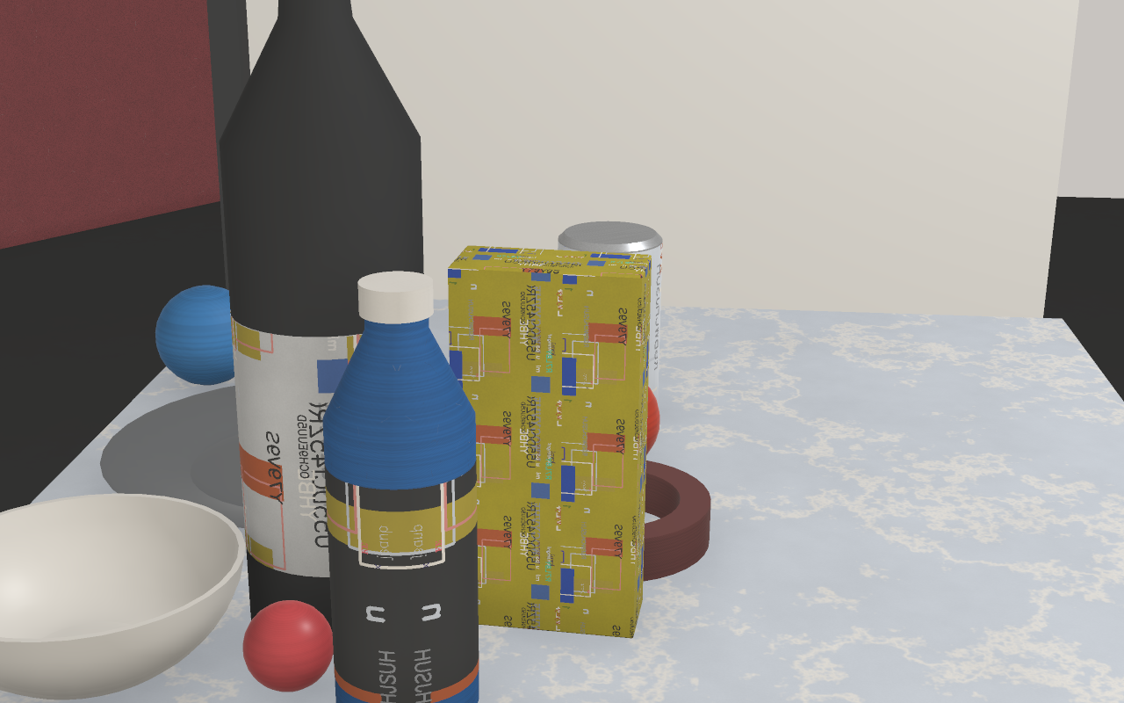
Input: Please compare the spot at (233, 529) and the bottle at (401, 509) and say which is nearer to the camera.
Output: The bottle at (401, 509) is in front.
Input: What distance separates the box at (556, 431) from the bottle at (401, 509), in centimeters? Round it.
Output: My estimate is 11 centimetres.
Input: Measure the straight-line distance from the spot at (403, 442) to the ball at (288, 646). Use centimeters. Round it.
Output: About 12 centimetres, straight-line.
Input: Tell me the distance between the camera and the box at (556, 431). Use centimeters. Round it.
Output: Somewhere near 70 centimetres.
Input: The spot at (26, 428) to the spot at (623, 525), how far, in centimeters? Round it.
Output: I'd say 273 centimetres.
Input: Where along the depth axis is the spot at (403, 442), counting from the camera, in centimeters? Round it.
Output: Estimated at 60 centimetres.
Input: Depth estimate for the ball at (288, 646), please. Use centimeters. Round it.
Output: Close to 66 centimetres.
